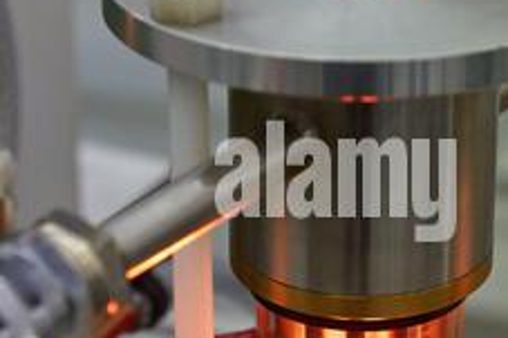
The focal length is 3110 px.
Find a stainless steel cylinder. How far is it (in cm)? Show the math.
Pixel: (383, 238)
Edges: (242, 280), (495, 142)
Apparent size = √((495 − 242)² + (280 − 142)²) = 288 px
Real size ≈ 7.2 cm
Depth = focal length × real size ÷ apparent size = 3110 × 7.2 ÷ 288 = 77.8 cm
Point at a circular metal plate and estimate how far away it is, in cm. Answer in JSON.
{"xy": [361, 25], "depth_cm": 73.5}
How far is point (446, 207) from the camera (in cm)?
77.2
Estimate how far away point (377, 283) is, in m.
0.773
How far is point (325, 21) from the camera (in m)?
0.737
